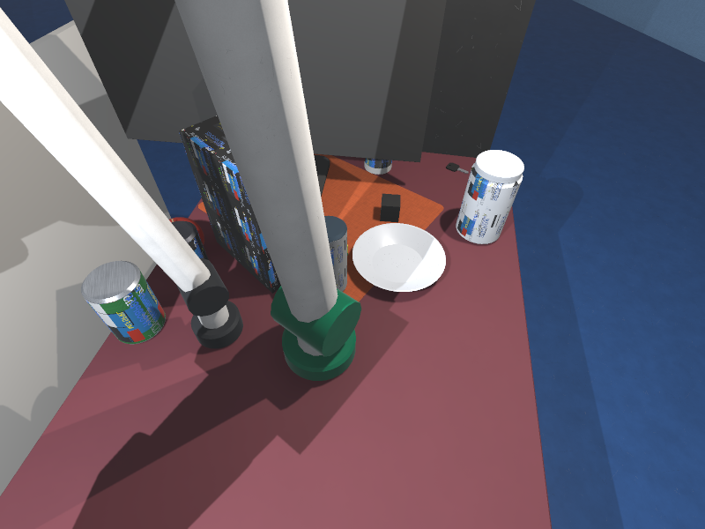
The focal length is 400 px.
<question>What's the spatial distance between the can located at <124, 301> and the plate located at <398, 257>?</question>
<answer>16.8 inches</answer>
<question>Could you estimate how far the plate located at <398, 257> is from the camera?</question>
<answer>28.0 inches</answer>
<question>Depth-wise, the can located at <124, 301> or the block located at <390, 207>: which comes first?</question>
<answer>the can</answer>
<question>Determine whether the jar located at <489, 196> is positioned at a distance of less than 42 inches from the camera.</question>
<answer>yes</answer>
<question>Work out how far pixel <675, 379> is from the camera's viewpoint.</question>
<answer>50.1 inches</answer>
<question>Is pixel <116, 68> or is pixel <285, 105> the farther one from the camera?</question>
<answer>pixel <116, 68></answer>
